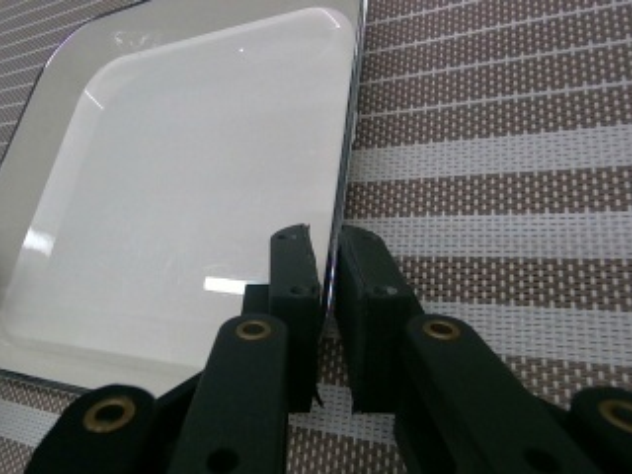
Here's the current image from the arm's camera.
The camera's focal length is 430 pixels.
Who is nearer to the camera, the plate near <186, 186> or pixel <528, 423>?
pixel <528, 423>
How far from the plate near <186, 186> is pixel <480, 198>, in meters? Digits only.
0.095
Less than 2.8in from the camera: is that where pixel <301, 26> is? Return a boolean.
False
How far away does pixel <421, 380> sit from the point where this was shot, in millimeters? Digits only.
62
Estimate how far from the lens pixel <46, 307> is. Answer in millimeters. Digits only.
157
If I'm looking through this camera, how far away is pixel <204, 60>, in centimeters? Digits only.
17.4
